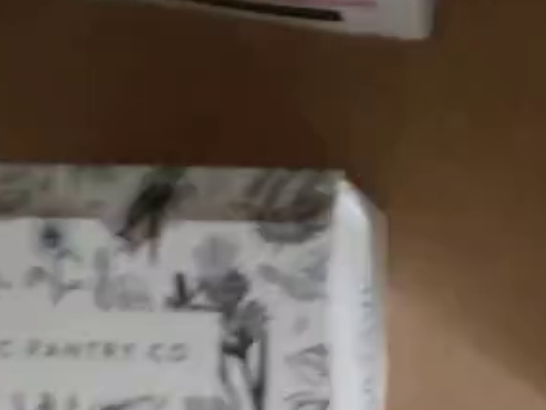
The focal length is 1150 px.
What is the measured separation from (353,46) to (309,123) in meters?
0.030

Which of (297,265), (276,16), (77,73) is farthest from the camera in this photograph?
(77,73)

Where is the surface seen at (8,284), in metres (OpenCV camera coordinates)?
(-0.046, 0.014, 0.210)

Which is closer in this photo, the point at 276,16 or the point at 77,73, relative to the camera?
the point at 276,16

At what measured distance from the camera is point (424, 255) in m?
0.384

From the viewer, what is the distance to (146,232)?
0.206m

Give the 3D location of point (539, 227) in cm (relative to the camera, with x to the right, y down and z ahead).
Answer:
(8.9, 0.8, 37.9)

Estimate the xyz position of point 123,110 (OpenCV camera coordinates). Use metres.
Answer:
(-0.051, -0.033, 0.402)

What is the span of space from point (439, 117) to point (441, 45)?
0.082ft

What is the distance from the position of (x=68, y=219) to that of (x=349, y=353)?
55mm

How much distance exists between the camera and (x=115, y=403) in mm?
207

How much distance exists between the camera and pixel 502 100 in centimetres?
38.1

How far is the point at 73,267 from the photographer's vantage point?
20.8cm

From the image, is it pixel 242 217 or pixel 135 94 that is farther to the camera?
pixel 135 94

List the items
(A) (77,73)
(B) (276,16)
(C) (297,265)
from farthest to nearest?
(A) (77,73)
(B) (276,16)
(C) (297,265)

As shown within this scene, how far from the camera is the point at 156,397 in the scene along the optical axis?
8.11 inches

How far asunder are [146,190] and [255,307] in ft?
0.096

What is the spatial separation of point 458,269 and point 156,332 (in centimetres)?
19.5

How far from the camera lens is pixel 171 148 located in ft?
1.307

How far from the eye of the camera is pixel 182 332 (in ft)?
0.671

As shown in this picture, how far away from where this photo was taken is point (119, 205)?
0.685 feet

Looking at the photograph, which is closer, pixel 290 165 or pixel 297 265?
pixel 297 265
